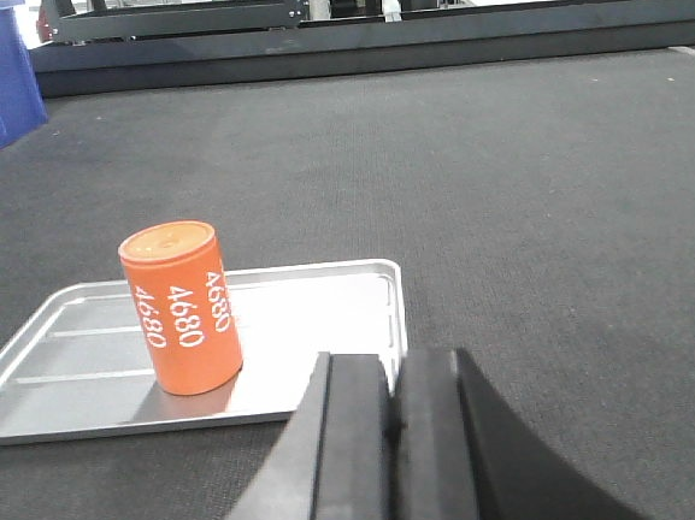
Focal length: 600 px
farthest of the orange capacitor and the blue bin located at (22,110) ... the blue bin
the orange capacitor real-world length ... 3.6 inches
